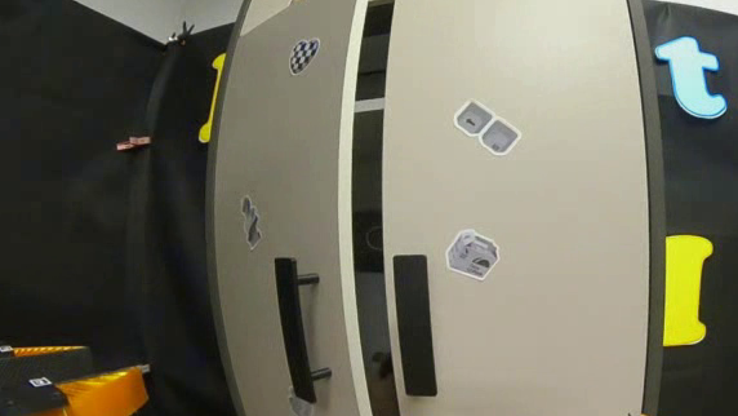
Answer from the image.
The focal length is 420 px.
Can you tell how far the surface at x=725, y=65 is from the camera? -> Roughly 79.8 centimetres from the viewpoint.
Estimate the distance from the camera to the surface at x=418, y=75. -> It's about 41.3 centimetres away.
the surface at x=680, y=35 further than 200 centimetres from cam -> No.
